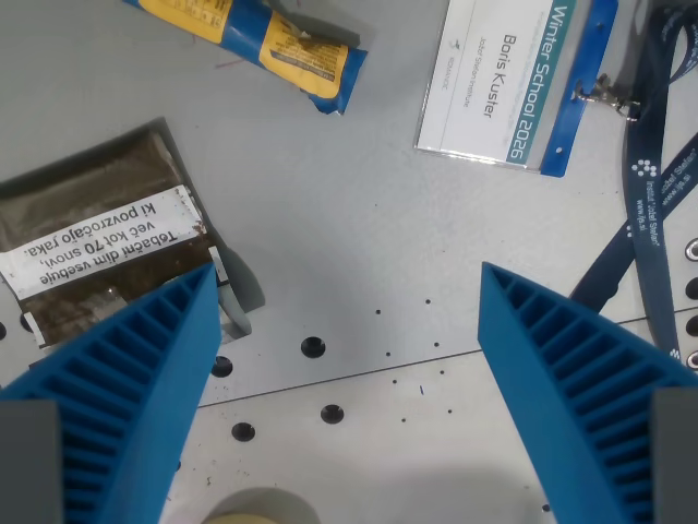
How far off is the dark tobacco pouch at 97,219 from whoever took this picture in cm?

Around 43 centimetres.

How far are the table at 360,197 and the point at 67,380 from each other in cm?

Around 34 centimetres.

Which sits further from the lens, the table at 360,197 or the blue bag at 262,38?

The table.

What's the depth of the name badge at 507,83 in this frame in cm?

Around 41 centimetres.

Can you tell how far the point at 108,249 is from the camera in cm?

Around 44 centimetres.

